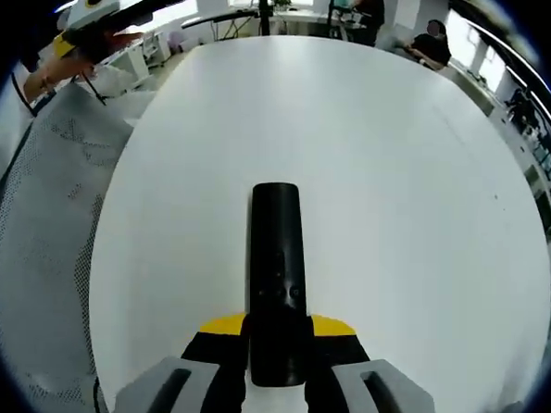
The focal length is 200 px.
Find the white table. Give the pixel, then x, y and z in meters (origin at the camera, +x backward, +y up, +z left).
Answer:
(394, 187), at (-0.176, 0.022, -0.124)

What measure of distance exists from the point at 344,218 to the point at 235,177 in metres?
0.10

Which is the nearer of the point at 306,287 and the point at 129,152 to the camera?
the point at 306,287

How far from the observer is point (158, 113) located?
0.830 ft

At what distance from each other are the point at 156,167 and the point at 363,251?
0.754 ft

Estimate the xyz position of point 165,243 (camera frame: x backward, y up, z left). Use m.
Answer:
(-0.151, -0.031, 0.097)

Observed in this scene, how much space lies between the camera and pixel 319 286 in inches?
5.27

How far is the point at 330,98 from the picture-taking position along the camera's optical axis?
252mm

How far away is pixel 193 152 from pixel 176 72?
33.5cm

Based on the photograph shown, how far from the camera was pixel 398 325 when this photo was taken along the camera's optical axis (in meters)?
0.11

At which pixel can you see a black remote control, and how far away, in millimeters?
(276, 252), 127 millimeters

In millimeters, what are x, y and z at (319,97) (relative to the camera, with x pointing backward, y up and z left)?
(-252, 162, -65)

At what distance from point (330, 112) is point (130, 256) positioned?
285 millimetres

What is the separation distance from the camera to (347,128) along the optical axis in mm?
217

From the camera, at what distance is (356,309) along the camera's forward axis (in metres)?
0.12

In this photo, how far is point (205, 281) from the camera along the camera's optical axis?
0.448 feet

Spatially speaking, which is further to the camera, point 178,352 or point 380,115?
point 380,115

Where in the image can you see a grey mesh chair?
[29, 233]

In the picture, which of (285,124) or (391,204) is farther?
(285,124)

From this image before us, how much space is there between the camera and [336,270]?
0.14 meters
